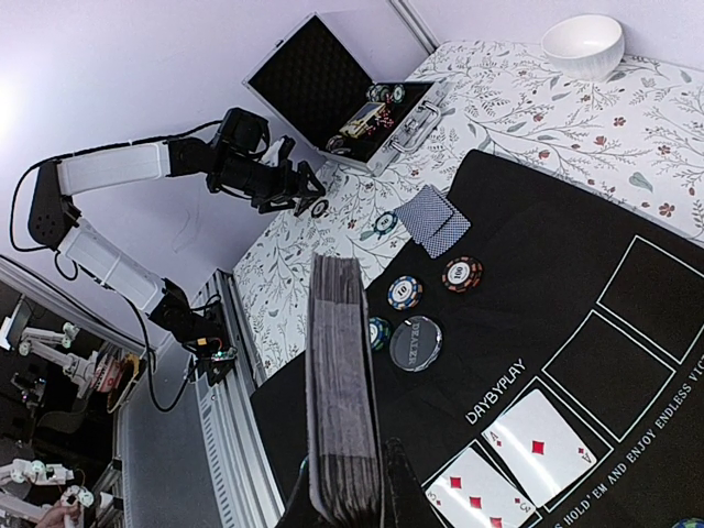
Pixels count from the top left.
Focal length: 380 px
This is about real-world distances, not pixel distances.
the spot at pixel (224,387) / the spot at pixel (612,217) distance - 59.8 cm
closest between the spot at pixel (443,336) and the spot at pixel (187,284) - the spot at pixel (443,336)
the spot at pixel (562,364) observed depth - 27.6 cm
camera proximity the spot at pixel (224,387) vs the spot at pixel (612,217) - the spot at pixel (612,217)
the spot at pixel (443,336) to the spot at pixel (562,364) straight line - 13.0 cm
